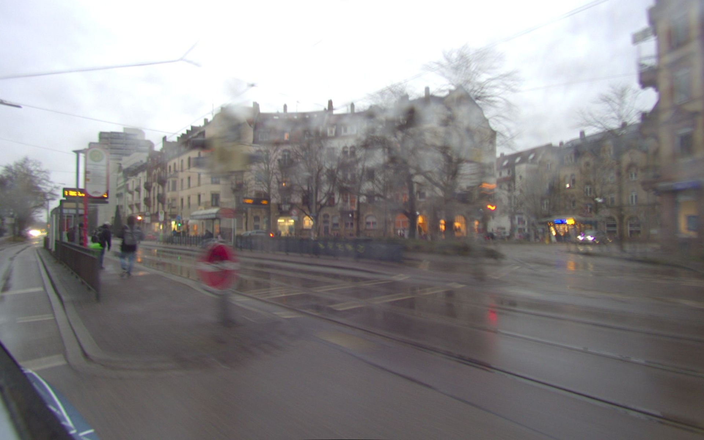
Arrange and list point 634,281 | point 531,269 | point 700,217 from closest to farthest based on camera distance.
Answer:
point 634,281, point 531,269, point 700,217

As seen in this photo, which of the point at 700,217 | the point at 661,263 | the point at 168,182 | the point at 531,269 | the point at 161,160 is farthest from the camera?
the point at 161,160

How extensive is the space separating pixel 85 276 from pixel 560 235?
50.1m

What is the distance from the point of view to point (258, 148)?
2316 inches

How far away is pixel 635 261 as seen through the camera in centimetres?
1837

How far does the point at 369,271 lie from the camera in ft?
43.6

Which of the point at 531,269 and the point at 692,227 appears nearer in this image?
the point at 531,269

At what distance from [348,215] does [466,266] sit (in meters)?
37.4

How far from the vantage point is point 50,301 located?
28.1 feet

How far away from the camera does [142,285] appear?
10.2m

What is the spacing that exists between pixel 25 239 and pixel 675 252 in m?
96.3

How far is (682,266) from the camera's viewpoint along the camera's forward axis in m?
15.3

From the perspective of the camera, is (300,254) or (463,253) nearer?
(300,254)

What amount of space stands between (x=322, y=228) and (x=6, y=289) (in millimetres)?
46871

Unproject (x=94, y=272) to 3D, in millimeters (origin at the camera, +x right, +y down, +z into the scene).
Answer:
(-5038, 1056, 7306)

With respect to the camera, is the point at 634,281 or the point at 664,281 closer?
the point at 634,281

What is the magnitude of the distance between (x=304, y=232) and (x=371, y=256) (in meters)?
43.5

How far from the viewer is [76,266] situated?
10014mm

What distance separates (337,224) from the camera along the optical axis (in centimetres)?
5657

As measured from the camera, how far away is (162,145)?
3009 inches

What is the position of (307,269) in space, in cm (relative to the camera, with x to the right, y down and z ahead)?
(-163, 203, 1518)

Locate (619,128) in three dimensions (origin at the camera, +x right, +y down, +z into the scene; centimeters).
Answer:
(1765, -569, 2366)

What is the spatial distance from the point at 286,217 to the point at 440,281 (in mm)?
48976
